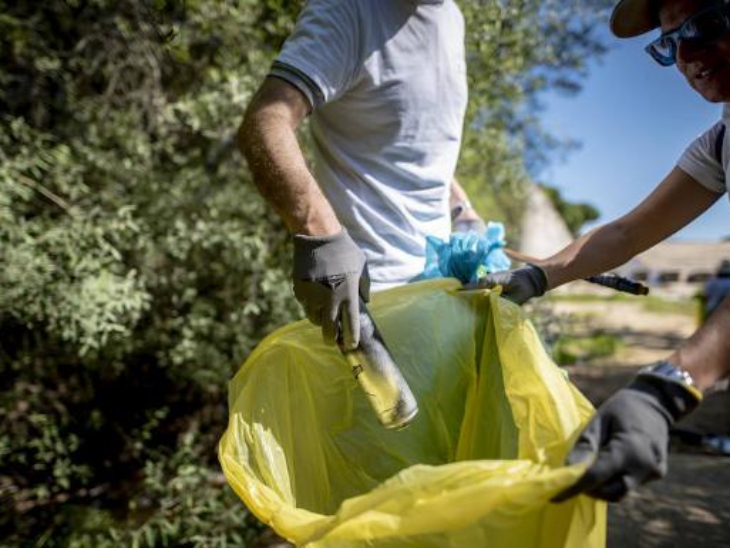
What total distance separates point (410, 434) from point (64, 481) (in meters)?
3.15

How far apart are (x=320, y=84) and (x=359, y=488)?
3.37ft

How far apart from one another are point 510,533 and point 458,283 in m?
0.71

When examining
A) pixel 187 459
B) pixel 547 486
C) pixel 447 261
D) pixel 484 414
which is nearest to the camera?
pixel 547 486

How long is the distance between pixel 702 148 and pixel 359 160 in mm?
1095

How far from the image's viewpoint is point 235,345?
3.87m

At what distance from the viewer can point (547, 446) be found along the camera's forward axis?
3.25 ft

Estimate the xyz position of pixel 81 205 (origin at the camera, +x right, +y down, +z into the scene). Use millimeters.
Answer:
(-1903, -459, 3473)

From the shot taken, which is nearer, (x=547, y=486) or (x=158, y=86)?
(x=547, y=486)

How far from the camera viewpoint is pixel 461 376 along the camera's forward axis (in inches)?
56.2

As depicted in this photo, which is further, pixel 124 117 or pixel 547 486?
pixel 124 117

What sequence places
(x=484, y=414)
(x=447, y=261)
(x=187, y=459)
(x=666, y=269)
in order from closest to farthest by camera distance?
1. (x=484, y=414)
2. (x=447, y=261)
3. (x=187, y=459)
4. (x=666, y=269)

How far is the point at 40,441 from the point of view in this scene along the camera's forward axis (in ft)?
11.5

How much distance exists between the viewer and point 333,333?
3.93ft

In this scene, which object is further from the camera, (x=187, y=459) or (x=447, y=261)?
(x=187, y=459)

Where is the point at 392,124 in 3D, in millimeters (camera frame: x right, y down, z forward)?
(75, -421, 1497)

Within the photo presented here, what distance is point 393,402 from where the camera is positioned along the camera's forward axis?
1.24 metres

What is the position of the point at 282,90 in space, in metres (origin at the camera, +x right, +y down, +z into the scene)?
(-0.20, -0.44, 1.27)

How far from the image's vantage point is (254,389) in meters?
1.39

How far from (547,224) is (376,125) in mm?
25370

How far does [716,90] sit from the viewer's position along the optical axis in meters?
1.36

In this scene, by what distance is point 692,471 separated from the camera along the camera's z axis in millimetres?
4057

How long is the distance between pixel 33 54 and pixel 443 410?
12.9 ft
